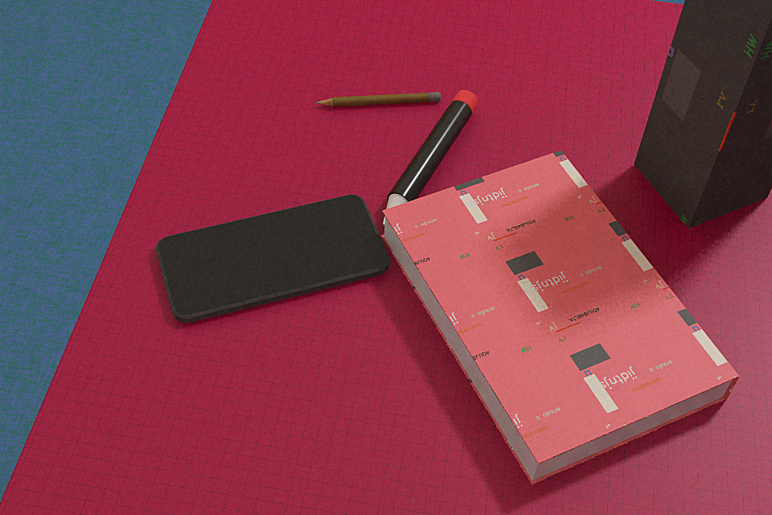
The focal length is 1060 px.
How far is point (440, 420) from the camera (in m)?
0.66
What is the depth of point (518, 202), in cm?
73.9
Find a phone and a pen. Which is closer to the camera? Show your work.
Phone: at (270, 257), depth ≈ 72.7 cm
Pen: at (382, 99), depth ≈ 83.1 cm
Depths: 72.7 < 83.1
Answer: phone
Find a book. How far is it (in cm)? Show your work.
Position in the image: (554, 314)
Edges: (482, 177), (639, 437)
Apparent span = √((639 - 482)² + (437 - 177)²) = 304 px
Real span ≈ 21.1 cm
Depth = focal length × real span / apparent span = 1060 × 21.1 / 304 = 73.6 cm
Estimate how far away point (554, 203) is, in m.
0.74
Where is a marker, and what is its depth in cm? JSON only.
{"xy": [433, 150], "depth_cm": 78.2}
